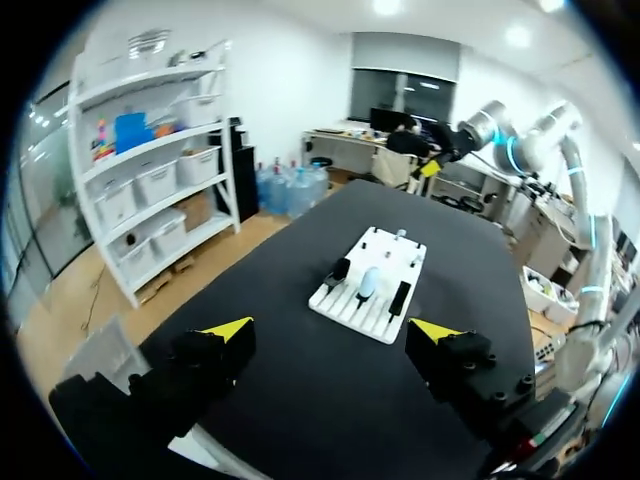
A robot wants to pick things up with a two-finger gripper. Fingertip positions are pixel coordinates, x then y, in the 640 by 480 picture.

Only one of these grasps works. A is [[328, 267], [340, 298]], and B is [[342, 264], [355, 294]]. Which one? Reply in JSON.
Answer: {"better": "A", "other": "slips"}

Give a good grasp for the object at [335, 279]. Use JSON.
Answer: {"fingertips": [[324, 277], [348, 287]]}

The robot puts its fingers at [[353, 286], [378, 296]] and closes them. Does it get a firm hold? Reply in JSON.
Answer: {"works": true}

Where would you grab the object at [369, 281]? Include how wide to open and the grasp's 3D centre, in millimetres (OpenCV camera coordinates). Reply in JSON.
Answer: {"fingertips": [[355, 284], [379, 294]], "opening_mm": 44, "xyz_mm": [62, 76, 345]}

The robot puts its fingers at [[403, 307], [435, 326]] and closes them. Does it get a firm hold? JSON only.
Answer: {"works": false, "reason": "finger_hits_object"}

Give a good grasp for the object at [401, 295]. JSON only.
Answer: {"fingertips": [[385, 302], [407, 310]]}

